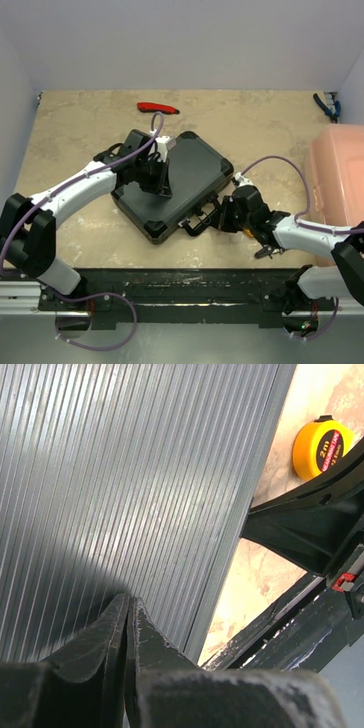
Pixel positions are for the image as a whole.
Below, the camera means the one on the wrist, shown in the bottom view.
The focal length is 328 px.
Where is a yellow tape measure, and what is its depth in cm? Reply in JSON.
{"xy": [318, 446], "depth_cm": 29.7}
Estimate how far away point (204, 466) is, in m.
0.150
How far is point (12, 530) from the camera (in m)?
0.120
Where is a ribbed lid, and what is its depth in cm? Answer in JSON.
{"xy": [10, 478], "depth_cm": 11.5}
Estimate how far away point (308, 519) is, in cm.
23.2
